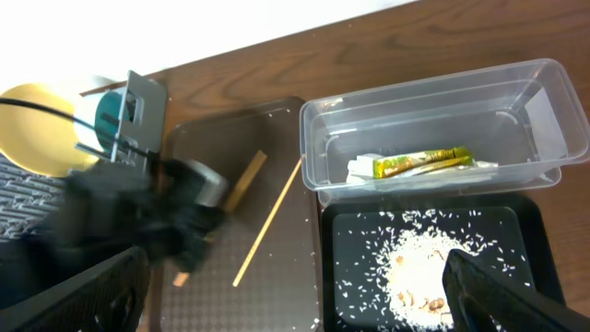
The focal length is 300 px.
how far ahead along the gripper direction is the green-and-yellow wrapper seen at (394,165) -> 12.4 inches in the pointing direction.
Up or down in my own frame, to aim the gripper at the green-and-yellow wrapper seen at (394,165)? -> In the gripper's frame, the vertical direction toward the green-and-yellow wrapper seen at (394,165) is down.
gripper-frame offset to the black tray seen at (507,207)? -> Using the gripper's own axes, the move from the fingertips to the black tray seen at (507,207) is 11.2 inches to the right, 5.7 inches down and 10.5 inches forward.
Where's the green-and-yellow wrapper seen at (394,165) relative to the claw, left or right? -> For the green-and-yellow wrapper seen at (394,165), it's right.
